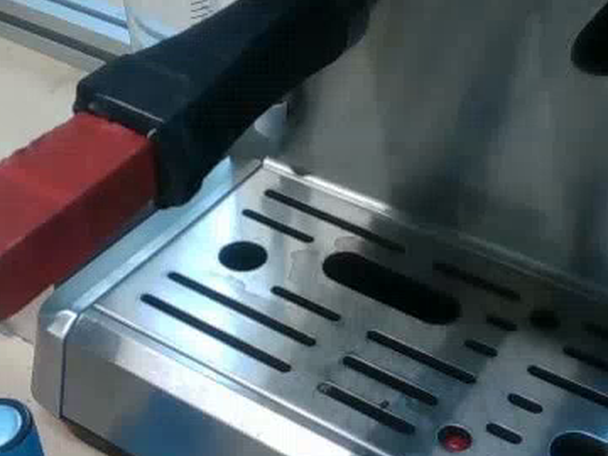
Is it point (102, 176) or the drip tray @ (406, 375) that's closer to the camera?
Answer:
point (102, 176)
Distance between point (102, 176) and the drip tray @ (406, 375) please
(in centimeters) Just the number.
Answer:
17.5
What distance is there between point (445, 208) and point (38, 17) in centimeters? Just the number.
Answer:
33.0
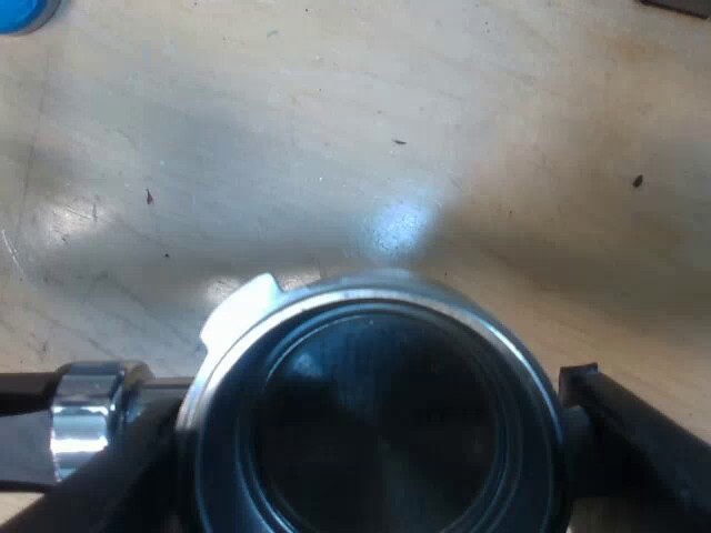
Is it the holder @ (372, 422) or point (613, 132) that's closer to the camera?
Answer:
holder @ (372, 422)
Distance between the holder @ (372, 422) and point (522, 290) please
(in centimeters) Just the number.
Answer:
15.1
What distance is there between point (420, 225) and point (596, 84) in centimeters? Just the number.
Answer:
7.8
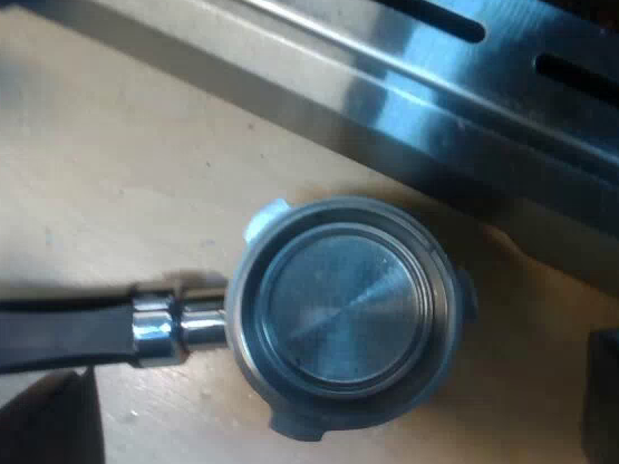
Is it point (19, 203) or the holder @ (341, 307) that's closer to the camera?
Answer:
holder @ (341, 307)
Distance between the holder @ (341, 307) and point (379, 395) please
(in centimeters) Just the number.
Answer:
2.5
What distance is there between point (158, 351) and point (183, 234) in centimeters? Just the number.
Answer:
4.0
